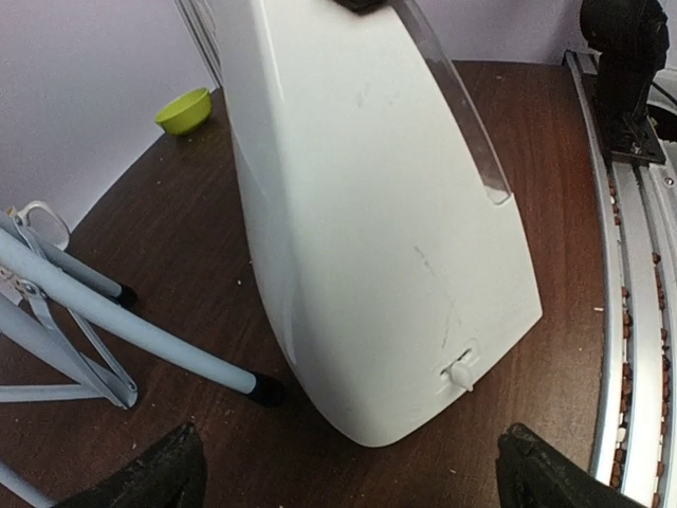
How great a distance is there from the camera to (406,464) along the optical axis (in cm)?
17.1

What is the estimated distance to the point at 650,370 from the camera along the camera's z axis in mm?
155

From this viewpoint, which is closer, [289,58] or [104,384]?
[289,58]

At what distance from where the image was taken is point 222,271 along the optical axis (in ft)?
1.000

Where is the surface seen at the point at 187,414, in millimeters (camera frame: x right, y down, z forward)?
(-114, 107, 223)

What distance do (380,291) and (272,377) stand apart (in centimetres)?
15.1

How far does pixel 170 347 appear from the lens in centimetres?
15.8

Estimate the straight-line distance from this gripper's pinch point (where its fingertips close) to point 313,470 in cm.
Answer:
11.1

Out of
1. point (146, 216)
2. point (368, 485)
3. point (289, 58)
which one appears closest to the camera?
point (289, 58)

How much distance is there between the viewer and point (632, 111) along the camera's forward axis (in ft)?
0.882

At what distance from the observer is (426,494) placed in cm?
15.7

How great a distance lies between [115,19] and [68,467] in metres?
0.728

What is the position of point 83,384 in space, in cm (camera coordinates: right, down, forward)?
(-18.2, 8.2, 18.9)

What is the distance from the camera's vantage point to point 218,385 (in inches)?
9.14

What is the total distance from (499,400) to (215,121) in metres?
0.590

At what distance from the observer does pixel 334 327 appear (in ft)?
0.339

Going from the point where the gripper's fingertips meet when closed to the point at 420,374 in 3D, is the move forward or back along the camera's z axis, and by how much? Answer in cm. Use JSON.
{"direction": "forward", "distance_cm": 2.7}

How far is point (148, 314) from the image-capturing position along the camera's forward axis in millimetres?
298

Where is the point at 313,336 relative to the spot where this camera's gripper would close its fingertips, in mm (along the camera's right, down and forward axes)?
(-11, -32, 13)

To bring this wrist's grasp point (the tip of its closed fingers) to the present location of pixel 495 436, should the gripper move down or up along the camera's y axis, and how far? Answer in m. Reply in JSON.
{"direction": "down", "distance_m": 0.040}

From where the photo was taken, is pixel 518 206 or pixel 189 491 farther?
pixel 518 206

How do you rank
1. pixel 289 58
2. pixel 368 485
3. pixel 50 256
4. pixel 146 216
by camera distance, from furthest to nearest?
1. pixel 146 216
2. pixel 50 256
3. pixel 368 485
4. pixel 289 58

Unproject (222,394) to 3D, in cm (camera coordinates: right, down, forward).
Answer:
(-8.7, 9.0, 22.7)

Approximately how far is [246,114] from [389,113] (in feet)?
0.132

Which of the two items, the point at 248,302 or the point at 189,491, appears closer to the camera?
the point at 189,491

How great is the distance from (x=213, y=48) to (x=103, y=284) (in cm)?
65.5

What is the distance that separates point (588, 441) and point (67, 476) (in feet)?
1.270
